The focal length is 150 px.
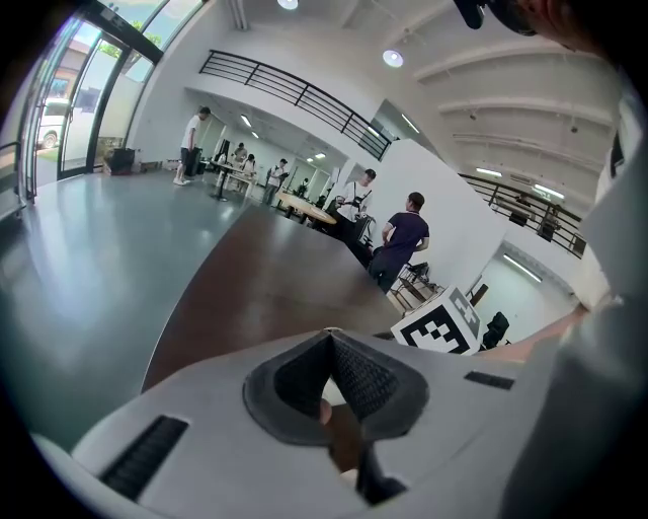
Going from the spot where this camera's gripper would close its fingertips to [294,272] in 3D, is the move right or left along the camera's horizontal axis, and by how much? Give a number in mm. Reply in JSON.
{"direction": "left", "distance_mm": 109}

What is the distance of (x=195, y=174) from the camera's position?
11.862ft

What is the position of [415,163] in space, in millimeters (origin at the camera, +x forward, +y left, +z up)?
(2685, -1947, 1971)

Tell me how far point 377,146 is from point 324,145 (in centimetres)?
152.7

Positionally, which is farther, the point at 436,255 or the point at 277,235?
the point at 436,255

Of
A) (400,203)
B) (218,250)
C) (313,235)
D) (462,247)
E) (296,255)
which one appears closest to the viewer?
(218,250)

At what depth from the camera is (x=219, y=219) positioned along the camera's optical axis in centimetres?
204.0

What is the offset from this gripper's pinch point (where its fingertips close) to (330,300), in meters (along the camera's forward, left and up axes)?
(0.362, -0.013, -0.087)

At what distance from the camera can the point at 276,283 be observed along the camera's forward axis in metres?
0.417

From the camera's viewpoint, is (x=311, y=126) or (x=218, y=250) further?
(x=311, y=126)

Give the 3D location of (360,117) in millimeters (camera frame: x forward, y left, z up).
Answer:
(3142, -968, 3657)

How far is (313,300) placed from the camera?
43.3cm

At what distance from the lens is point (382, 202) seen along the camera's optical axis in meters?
3.286

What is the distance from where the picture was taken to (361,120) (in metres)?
3.201

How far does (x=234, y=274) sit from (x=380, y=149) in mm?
5104

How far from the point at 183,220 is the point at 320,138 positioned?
11.168 feet

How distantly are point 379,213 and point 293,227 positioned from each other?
2874mm

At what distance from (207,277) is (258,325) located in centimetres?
16.9

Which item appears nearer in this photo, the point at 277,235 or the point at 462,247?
the point at 277,235

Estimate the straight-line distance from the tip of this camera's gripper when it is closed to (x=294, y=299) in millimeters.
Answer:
307

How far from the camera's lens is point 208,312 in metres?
0.239

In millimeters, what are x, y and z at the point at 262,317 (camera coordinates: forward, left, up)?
(300, 130, -131)

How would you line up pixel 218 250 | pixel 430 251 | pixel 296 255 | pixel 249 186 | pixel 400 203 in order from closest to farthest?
1. pixel 218 250
2. pixel 296 255
3. pixel 430 251
4. pixel 400 203
5. pixel 249 186

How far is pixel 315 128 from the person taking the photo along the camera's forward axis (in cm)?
305.4

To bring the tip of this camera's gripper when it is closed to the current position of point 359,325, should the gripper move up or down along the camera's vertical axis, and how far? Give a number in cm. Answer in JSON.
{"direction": "down", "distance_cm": 15.3}

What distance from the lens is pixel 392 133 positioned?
190.75 inches

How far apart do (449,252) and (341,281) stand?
6.860ft
